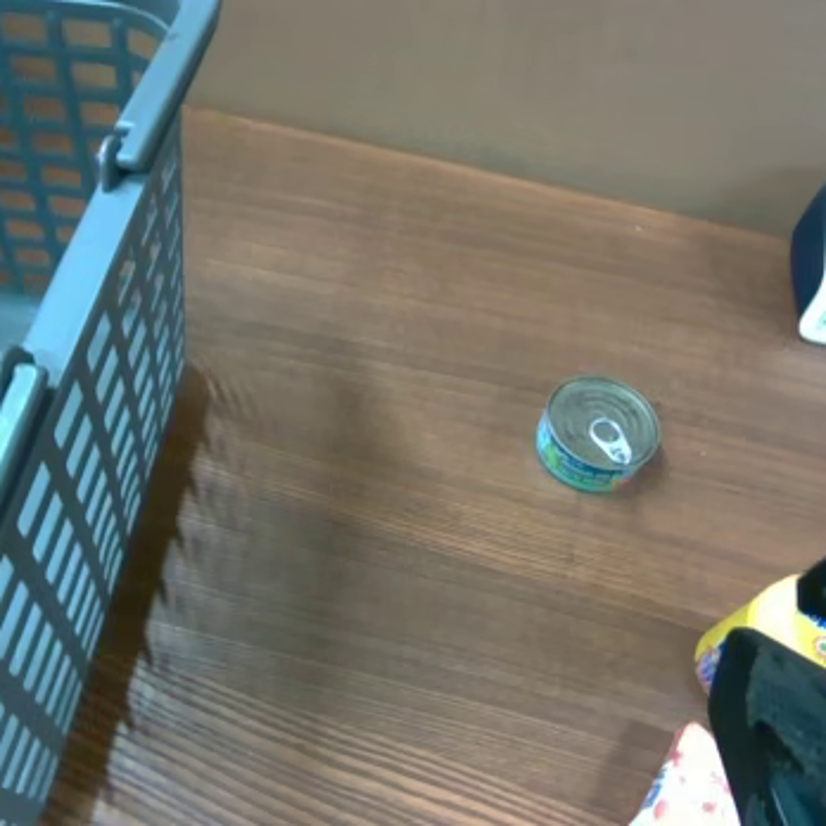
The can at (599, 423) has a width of three inches.
